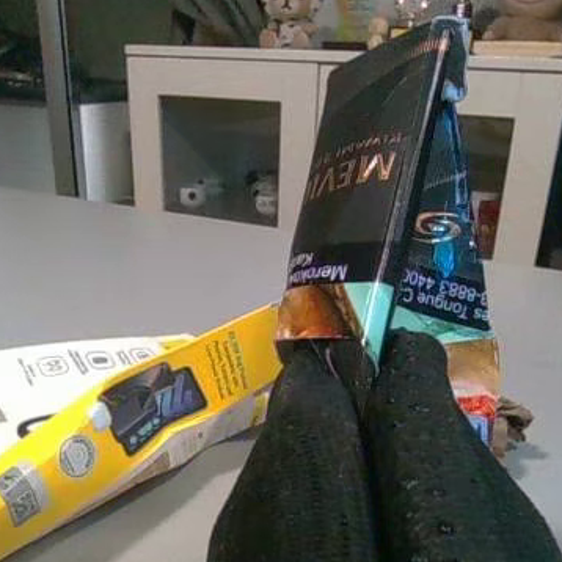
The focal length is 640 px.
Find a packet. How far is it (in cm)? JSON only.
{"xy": [382, 255], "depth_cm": 10.2}
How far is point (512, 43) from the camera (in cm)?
101.3
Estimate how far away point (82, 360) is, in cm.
31.3
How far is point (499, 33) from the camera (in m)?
1.183
